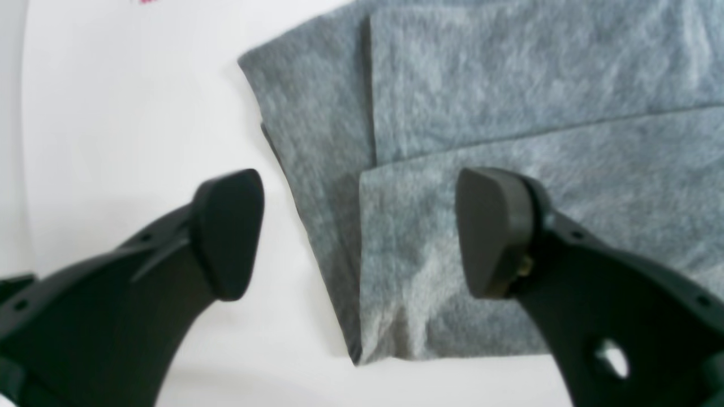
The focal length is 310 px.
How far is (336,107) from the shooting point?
0.217 m

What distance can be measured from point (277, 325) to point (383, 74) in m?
0.197

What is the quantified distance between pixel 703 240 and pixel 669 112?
0.075 m

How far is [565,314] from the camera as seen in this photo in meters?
0.068

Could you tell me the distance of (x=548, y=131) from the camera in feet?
0.615

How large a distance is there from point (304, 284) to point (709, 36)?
0.959 feet

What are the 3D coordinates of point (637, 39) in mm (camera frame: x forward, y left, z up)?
(177, -158, 98)

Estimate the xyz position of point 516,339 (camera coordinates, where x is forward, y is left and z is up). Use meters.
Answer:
(0.191, -0.093, -0.083)

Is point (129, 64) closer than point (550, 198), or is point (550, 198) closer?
point (550, 198)

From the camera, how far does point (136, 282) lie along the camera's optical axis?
6.0cm

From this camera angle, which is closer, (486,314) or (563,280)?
(563,280)

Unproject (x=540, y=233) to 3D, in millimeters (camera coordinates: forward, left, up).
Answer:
(70, -39, -6)

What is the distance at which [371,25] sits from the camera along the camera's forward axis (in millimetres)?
210

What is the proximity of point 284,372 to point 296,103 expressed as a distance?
7.90 inches

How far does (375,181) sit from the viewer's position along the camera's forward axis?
7.66 inches

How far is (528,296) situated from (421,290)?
12.1 centimetres

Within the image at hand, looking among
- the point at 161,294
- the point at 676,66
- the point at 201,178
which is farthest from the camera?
the point at 201,178

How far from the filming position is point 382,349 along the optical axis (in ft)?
0.678

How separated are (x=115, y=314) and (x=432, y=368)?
196mm

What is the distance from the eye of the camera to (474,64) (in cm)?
19.6

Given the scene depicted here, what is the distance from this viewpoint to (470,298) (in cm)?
20.0

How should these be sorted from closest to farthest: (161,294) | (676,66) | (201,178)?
1. (161,294)
2. (676,66)
3. (201,178)

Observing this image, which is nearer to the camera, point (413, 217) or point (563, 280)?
point (563, 280)
